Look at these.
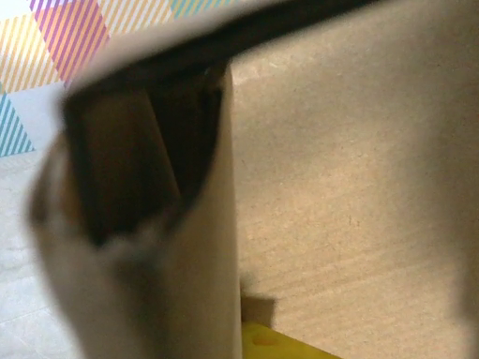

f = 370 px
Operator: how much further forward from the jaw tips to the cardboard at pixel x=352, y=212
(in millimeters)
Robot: 9 mm
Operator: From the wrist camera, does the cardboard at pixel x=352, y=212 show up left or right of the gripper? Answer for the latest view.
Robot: right
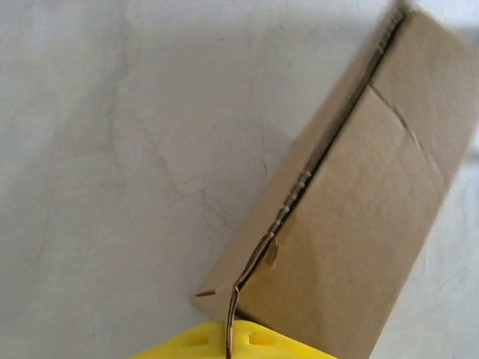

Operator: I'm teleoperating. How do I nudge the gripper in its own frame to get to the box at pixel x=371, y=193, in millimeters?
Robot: 51 mm to the right, 18 mm up and 51 mm forward
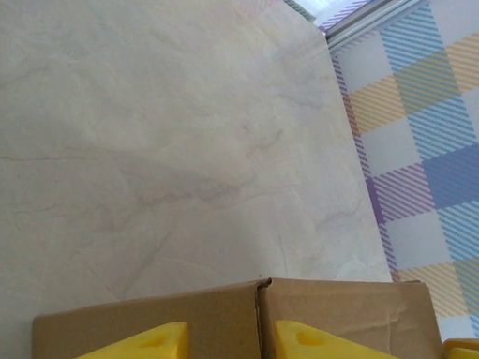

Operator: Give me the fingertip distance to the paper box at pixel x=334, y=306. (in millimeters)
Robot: 52 mm
